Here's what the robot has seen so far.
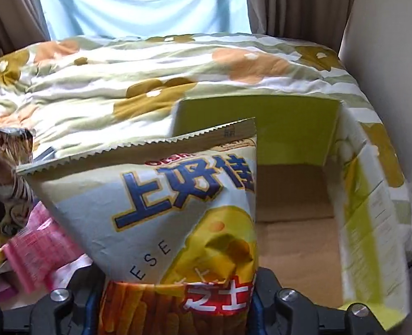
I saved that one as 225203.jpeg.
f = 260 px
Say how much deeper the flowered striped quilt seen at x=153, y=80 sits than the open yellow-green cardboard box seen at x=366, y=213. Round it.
62 centimeters
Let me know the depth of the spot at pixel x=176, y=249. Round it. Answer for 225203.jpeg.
8 centimeters
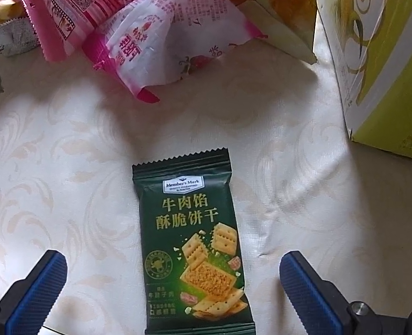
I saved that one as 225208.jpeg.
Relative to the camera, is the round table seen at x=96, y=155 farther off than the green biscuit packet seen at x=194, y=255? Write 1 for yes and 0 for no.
1
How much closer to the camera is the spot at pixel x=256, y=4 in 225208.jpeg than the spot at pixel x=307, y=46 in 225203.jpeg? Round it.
96 centimeters
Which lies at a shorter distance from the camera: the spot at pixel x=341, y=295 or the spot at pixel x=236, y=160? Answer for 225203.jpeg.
the spot at pixel x=236, y=160
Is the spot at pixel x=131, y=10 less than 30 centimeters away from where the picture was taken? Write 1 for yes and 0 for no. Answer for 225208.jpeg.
1
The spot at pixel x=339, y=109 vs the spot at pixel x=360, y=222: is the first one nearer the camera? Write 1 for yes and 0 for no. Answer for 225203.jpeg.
0
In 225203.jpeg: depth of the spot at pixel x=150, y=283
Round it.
7 centimeters
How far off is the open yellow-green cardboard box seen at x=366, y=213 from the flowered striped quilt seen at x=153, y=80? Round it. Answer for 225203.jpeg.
82 centimeters
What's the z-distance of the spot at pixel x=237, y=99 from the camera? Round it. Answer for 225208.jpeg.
16 centimeters
